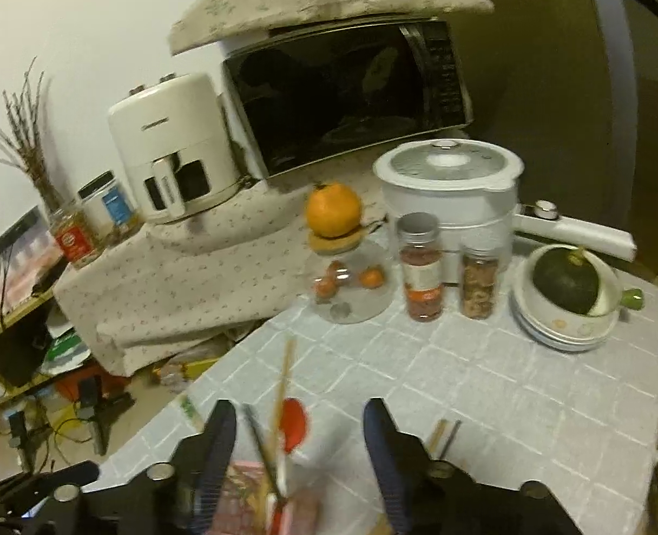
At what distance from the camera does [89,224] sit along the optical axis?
1.958 ft

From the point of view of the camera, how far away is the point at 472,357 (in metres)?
0.392

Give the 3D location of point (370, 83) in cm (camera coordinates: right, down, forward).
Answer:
(8.0, -34.0, 54.3)

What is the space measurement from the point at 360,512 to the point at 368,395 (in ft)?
0.481

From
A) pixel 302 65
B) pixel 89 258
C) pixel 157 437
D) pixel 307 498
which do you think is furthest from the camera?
pixel 89 258

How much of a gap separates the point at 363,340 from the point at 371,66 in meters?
0.476

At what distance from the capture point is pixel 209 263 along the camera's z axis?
68.2cm

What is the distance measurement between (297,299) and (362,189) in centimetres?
28.5

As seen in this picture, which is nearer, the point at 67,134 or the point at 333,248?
the point at 333,248

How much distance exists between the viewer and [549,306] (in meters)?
0.339

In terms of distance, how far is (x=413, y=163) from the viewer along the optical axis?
19.61 inches

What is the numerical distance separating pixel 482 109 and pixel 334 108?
0.497m

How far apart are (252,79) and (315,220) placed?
0.284 meters

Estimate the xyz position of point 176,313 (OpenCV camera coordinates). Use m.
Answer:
(-0.342, 0.095, 0.688)

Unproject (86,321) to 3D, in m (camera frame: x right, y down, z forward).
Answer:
(-0.574, 0.106, 0.633)

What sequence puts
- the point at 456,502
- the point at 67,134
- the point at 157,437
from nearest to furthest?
the point at 456,502
the point at 157,437
the point at 67,134

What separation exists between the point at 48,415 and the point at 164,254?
0.822 meters

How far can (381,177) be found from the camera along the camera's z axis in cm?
47.4

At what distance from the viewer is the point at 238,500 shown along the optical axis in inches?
9.51

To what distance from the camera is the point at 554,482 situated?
23.2 cm

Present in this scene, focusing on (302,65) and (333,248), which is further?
(302,65)

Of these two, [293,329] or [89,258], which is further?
[89,258]

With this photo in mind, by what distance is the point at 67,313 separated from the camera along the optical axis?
0.602m
